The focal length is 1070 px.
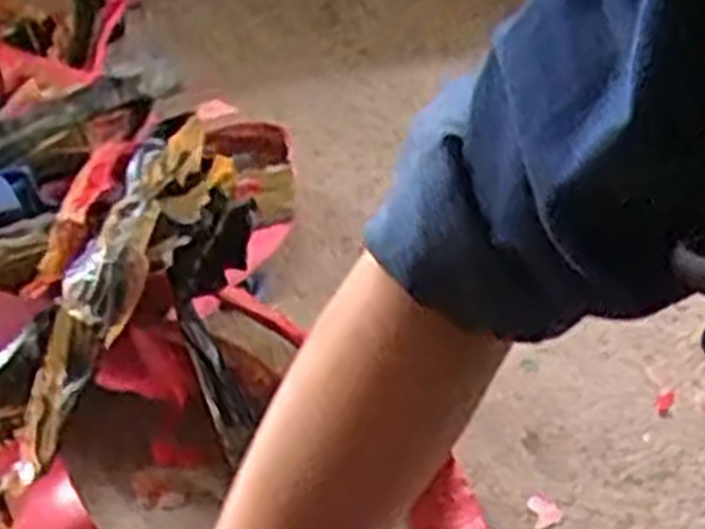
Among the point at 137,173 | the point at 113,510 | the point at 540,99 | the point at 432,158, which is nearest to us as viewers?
the point at 540,99

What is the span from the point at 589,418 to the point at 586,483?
50 millimetres

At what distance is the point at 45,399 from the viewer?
50.8 centimetres

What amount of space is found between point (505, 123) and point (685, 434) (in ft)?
1.247

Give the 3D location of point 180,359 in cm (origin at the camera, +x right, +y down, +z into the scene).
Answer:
(-9.7, 5.4, 59.8)

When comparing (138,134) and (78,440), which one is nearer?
(78,440)

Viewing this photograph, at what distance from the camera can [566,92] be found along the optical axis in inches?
11.46

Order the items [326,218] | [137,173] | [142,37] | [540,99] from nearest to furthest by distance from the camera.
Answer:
[540,99] < [137,173] < [326,218] < [142,37]

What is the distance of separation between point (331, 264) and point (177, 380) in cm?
18.0

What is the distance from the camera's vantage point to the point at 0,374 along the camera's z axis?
529 millimetres

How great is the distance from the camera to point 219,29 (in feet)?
3.205

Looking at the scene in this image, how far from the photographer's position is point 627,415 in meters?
0.642

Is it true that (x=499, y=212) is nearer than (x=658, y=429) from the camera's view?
Yes

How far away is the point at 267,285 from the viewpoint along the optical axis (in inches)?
28.30

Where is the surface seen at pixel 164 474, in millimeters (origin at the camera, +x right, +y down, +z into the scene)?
(-104, 116, 583)

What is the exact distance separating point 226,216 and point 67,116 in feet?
0.689

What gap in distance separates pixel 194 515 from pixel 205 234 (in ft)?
0.496

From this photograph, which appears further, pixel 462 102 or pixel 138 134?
pixel 138 134

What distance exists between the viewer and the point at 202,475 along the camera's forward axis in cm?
58.8

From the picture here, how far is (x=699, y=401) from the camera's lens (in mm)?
652

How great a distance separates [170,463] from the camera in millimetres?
589

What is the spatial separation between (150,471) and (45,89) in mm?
359

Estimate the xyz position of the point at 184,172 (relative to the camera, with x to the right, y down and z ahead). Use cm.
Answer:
(-10.0, -5.4, 65.1)
